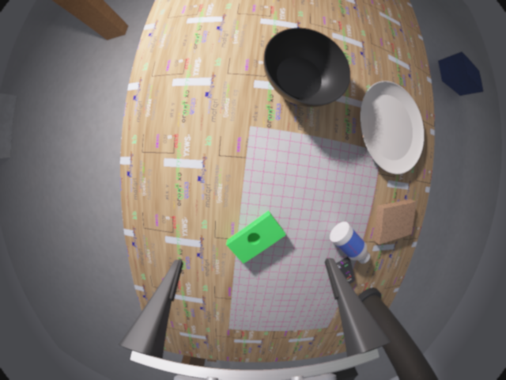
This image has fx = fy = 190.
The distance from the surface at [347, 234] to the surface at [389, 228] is 13.7 cm.
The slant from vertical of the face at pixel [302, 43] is 27°.
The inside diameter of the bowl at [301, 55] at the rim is 14.9 cm.
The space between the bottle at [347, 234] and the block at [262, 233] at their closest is 9.7 cm.
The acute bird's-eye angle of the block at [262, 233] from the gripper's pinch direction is 36°.
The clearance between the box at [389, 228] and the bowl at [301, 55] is 24.9 cm.
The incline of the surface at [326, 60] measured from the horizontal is 57°.
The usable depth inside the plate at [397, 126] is 1.6 cm.
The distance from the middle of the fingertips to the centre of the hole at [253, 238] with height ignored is 8.3 cm.
